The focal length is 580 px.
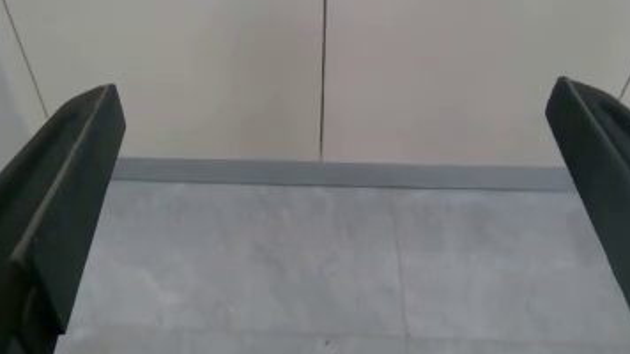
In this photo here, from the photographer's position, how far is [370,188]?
3.418 feet

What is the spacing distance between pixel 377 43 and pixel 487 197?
41.1 cm

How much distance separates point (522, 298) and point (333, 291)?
28.7cm

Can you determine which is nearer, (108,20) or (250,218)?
(108,20)

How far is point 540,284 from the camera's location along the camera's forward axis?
0.919 metres

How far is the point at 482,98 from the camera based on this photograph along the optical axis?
0.832 metres

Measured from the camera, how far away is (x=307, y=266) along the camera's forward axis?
936 millimetres

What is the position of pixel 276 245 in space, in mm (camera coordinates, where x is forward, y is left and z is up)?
(960, 63, -110)

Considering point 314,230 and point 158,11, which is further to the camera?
point 314,230

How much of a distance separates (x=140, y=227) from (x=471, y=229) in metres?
0.557

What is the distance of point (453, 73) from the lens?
79.6 centimetres

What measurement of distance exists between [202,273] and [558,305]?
1.786 feet

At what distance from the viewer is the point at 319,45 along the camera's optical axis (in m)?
0.765

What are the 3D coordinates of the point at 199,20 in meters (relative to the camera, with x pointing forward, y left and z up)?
(0.737, 0.152, 0.205)

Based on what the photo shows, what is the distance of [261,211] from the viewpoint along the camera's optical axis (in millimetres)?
1007

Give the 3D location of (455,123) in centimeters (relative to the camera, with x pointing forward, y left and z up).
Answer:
(87.0, -21.0, 8.2)

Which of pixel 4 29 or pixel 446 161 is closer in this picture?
pixel 4 29

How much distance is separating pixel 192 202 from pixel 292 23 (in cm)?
41.3

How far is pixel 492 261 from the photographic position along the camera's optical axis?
94.5 centimetres

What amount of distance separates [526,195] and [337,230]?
1.140ft

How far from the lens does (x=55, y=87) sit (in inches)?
32.10
